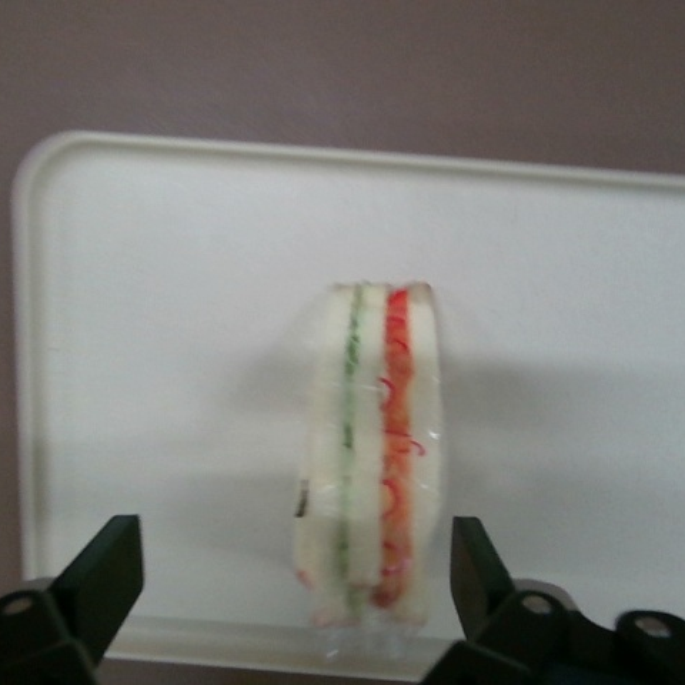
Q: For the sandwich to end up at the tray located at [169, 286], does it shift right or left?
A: Left
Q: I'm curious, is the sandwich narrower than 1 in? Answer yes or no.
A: No
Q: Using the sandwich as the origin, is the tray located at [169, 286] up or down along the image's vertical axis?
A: Up
